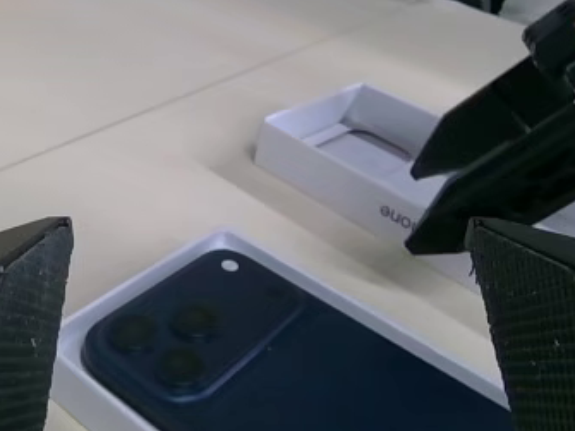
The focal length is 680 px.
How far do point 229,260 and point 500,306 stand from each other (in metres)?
0.147

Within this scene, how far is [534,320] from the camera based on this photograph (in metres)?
0.088

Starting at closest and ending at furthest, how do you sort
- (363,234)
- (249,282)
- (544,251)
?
(544,251), (249,282), (363,234)

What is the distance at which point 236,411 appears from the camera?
18.5 centimetres

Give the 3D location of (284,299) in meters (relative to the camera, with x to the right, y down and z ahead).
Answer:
(-0.001, 0.028, 0.226)

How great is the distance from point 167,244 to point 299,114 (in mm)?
114

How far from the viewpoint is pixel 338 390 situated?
200 mm

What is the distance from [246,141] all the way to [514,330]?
0.260m

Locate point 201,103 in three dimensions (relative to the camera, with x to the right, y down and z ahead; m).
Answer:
(-0.047, -0.062, 0.368)

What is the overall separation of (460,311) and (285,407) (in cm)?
10.4

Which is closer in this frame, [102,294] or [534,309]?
[534,309]

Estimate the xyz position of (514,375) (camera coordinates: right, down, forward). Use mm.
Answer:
(30, 21, 93)

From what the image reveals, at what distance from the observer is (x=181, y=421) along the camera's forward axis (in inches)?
6.98

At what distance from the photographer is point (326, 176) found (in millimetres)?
307

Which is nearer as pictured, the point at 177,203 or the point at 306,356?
the point at 306,356

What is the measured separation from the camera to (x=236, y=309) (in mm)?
217

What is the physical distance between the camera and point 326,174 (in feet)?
1.006

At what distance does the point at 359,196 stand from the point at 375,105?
93 millimetres

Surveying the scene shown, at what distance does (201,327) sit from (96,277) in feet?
0.169

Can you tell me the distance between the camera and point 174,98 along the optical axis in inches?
14.45

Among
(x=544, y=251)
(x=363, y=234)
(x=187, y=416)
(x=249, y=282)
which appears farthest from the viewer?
(x=363, y=234)

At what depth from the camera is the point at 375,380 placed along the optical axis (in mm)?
207

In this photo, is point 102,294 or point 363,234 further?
point 363,234
